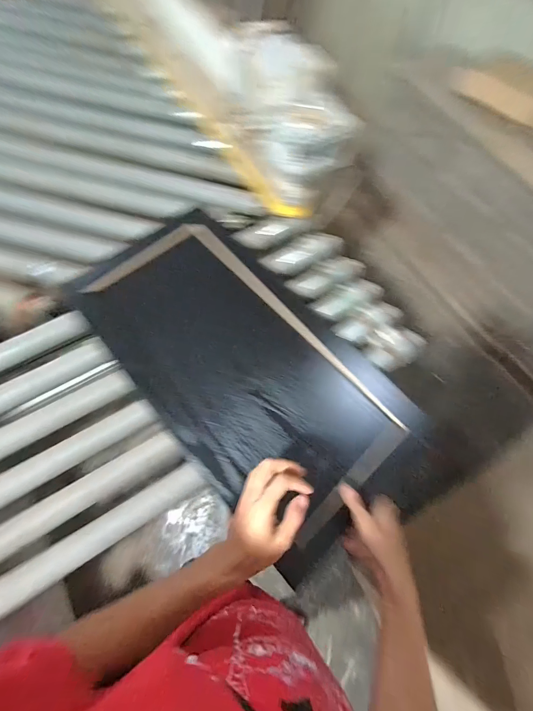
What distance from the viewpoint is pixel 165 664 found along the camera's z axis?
252mm

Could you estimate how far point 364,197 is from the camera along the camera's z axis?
1.90 metres

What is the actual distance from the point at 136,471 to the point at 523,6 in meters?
2.29

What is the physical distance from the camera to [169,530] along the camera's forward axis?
133.1cm

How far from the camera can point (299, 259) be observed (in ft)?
2.48

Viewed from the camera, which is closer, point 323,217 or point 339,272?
point 339,272

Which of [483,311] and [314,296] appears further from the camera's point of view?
[483,311]

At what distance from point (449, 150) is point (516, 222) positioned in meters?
0.47

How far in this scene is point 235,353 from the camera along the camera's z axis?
0.65 meters

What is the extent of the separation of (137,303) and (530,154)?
1749 millimetres

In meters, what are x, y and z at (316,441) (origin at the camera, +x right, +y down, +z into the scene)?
(0.097, 0.167, 0.588)

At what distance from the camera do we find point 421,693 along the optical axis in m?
0.34

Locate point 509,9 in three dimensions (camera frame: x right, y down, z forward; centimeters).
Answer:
(106.4, -151.4, 131.9)

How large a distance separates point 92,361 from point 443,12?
2.29 metres

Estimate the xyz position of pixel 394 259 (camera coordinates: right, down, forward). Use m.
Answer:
(0.842, -0.634, 1.990)

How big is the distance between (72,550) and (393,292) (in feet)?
6.99

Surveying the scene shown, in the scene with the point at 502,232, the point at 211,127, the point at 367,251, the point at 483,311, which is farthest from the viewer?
the point at 367,251

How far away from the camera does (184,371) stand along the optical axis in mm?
639

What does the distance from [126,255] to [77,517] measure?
1.831ft

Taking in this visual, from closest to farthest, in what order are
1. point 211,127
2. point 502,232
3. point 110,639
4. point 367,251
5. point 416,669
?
point 110,639 → point 416,669 → point 211,127 → point 502,232 → point 367,251

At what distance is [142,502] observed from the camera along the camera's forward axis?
23.15 inches

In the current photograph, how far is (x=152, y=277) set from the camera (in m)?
0.70

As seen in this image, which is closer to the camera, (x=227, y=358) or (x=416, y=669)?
(x=416, y=669)
